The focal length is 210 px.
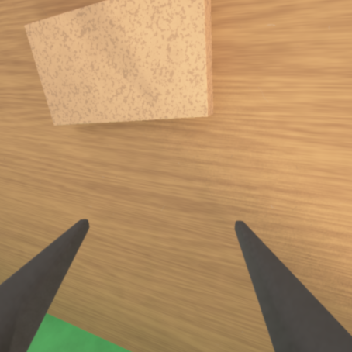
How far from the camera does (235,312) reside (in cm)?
31.3

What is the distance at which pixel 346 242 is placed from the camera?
0.718ft

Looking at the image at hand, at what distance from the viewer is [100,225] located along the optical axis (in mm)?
344

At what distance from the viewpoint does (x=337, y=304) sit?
24.9 centimetres

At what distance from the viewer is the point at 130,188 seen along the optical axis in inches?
11.54

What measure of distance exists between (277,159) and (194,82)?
4.50 inches

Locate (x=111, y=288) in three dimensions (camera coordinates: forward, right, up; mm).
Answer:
(402, -127, -222)

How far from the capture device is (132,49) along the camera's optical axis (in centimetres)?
19.4

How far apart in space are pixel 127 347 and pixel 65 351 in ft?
0.467

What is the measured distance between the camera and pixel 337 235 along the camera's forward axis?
0.220 m

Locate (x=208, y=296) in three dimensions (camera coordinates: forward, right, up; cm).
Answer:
(32.0, 5.1, -18.9)

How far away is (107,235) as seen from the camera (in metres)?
0.348

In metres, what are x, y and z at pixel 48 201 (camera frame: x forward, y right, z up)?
(0.368, -0.227, -0.045)

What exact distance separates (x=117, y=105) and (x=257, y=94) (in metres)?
0.142

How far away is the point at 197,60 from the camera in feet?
0.587
